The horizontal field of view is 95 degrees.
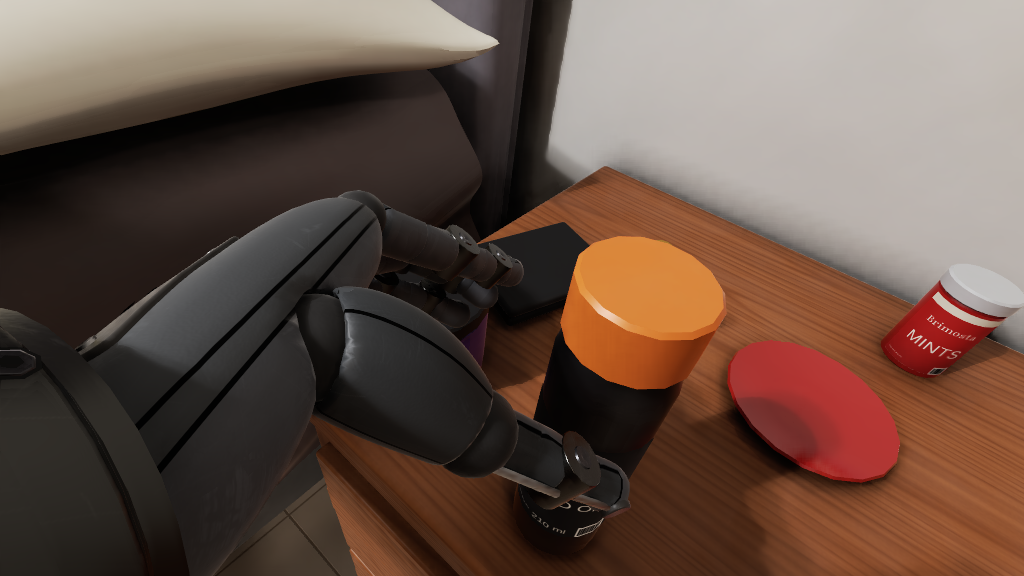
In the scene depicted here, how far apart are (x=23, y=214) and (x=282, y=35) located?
184 mm

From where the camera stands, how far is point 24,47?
8.26 inches

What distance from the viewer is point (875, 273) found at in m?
0.46

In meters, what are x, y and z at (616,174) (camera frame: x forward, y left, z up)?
(0.561, -0.125, 0.136)

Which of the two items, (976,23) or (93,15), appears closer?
(93,15)

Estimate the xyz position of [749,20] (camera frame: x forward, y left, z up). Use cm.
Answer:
(42.7, -21.7, 24.4)

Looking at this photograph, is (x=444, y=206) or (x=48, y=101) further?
(x=444, y=206)

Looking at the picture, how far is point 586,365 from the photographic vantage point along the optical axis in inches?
5.77

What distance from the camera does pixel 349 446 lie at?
0.28m

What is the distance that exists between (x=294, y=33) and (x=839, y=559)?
0.43 metres

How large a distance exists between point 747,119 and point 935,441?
12.39 inches

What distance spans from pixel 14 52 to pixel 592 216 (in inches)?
16.32

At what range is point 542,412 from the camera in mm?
184

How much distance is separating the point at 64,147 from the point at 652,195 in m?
0.51

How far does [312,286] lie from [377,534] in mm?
311

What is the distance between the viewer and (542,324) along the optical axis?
1.197 feet

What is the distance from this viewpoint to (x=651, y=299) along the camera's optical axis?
13.7 centimetres

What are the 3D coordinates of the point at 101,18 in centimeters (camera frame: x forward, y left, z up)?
(22.5, 19.7, 12.9)

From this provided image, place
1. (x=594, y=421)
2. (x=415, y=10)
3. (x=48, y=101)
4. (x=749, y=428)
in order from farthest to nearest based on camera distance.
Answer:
(x=415, y=10), (x=749, y=428), (x=48, y=101), (x=594, y=421)

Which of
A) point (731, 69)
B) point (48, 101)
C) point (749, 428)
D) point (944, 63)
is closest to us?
point (48, 101)

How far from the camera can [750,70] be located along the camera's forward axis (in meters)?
0.45

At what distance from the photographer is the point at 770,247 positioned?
1.578 feet

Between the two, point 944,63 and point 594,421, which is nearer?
point 594,421
